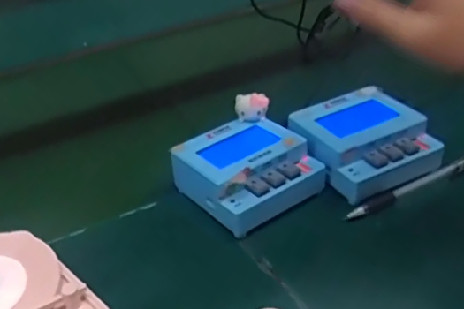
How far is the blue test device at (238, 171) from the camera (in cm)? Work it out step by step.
Opposite edges: (194, 203), (305, 138)
Physical span ≈ 11.5 cm
Span in the image = √((305 − 194)² + (203 − 138)²) = 129 px
Focal length ≈ 540 px
Distance from the camera = focal length × physical span ÷ span in the image = 540 × 11.5 ÷ 129 = 48.1 cm
